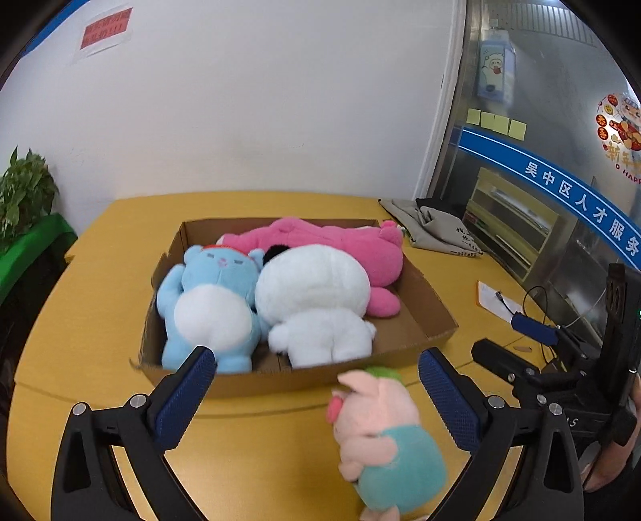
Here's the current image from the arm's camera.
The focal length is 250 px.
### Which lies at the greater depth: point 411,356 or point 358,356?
Point 411,356 is further away.

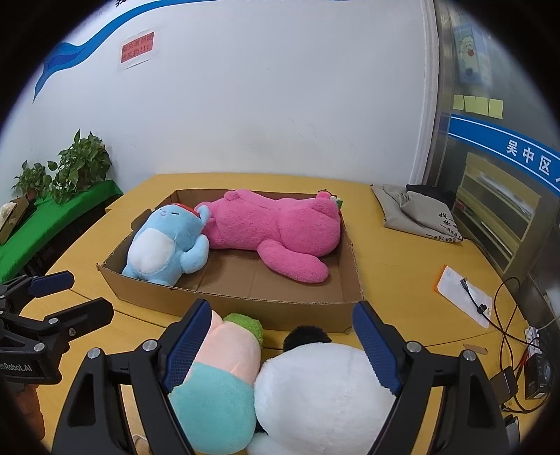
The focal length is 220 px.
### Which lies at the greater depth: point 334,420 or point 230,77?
Point 230,77 is further away.

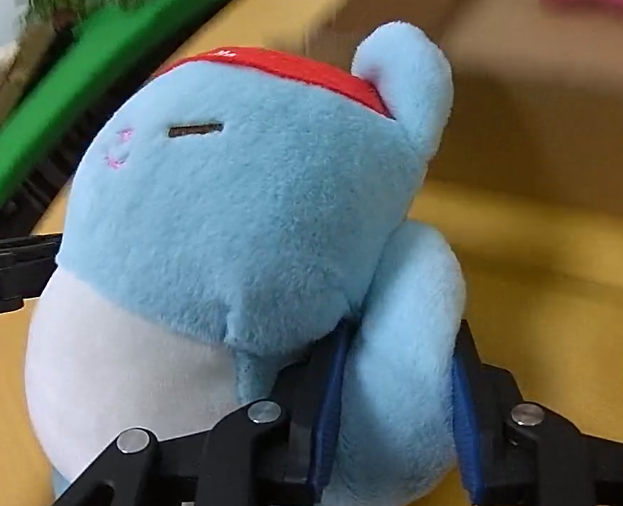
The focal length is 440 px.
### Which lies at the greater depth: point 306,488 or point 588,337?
Point 588,337 is further away.

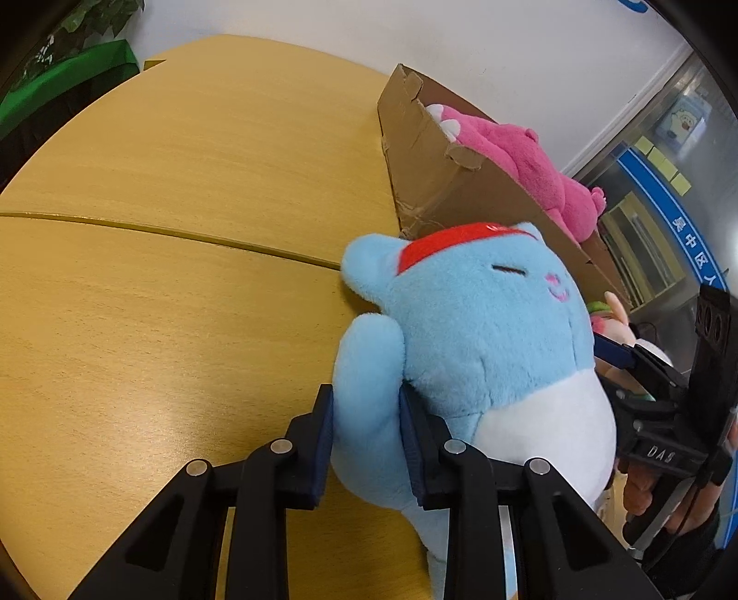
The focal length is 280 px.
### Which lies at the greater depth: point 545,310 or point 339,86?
Point 339,86 is further away.

